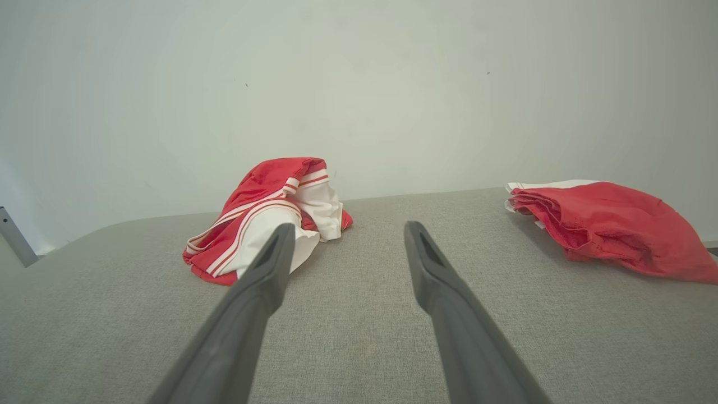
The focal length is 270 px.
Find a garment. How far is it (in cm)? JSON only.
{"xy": [282, 194], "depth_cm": 33.2}
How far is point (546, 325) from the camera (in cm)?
21.8
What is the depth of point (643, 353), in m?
0.187
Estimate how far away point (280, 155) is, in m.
0.706
